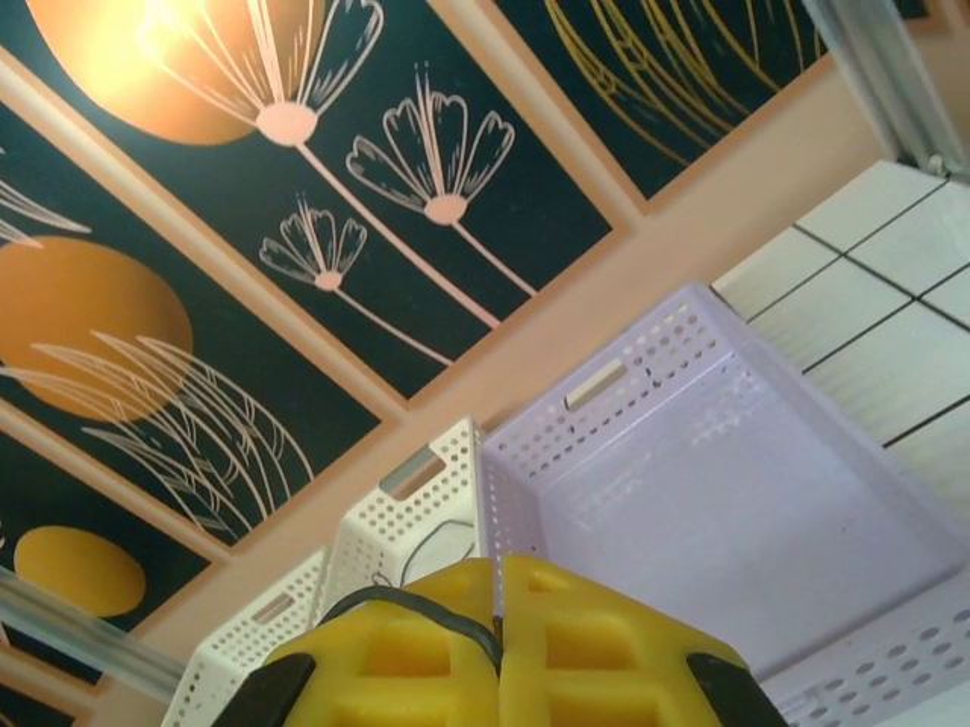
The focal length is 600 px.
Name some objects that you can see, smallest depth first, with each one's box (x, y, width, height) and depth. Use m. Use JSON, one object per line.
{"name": "lavender plastic basket", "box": [479, 285, 491, 440], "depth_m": 0.478}
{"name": "white plastic basket", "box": [323, 418, 154, 189], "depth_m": 0.694}
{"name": "white plastic basket", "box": [162, 550, 164, 177], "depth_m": 0.713}

